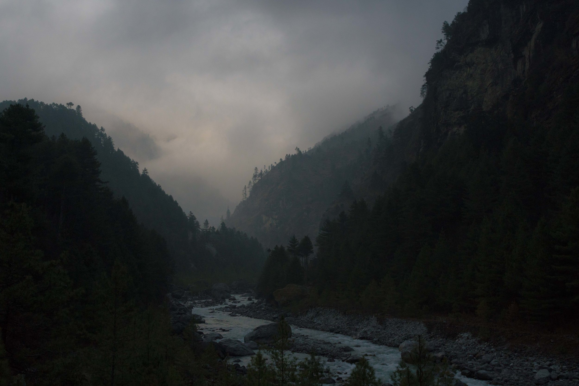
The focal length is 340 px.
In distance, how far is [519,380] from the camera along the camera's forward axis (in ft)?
71.7

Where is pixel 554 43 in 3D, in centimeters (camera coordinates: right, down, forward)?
(4649, -2622, 5975)

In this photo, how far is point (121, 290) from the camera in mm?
17891

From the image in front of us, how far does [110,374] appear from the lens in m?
15.3

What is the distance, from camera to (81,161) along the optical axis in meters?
52.1

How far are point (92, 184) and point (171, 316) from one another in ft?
79.3

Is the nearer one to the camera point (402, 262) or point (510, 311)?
point (510, 311)

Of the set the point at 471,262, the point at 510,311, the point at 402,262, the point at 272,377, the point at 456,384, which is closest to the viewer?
the point at 272,377

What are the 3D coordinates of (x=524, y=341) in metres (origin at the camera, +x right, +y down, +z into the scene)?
(18.23, 11.55, 26.41)

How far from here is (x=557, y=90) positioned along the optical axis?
53688mm

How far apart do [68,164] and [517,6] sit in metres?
91.0

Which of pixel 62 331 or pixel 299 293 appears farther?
pixel 299 293

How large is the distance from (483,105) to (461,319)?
5764 centimetres

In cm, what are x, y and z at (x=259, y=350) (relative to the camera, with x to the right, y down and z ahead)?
(-123, 647, 1399)

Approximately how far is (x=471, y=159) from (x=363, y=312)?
104 ft

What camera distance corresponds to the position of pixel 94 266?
114 feet

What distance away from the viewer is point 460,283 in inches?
1468

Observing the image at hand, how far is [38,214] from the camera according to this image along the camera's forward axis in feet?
105

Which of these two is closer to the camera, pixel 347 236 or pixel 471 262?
pixel 471 262

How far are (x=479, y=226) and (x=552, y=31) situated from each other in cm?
4385

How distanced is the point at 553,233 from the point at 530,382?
38.9 feet

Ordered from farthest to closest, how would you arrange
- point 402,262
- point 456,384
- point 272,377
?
point 402,262 → point 456,384 → point 272,377

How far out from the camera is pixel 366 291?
5134cm
